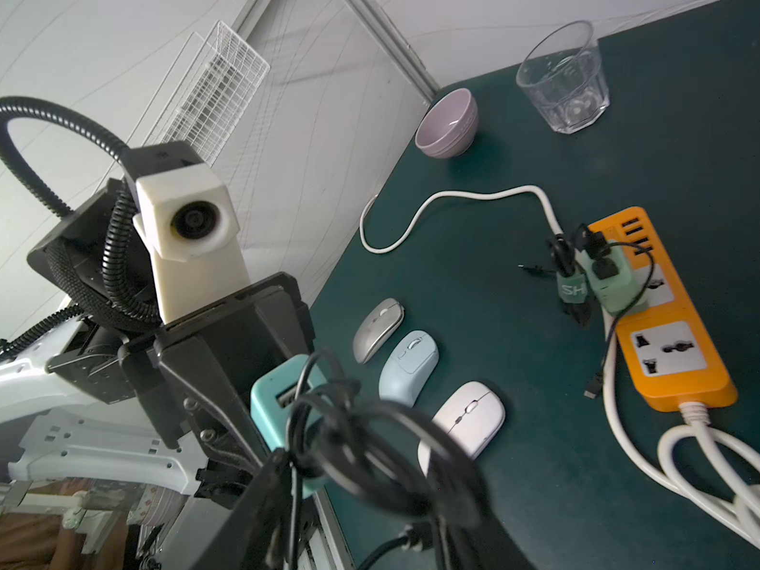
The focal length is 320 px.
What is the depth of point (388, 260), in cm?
60.7
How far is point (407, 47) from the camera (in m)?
0.70
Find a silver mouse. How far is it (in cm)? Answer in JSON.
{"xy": [387, 317], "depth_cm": 50.2}
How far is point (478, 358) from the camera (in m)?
0.38
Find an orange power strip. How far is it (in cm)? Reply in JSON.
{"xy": [675, 365], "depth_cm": 22.8}
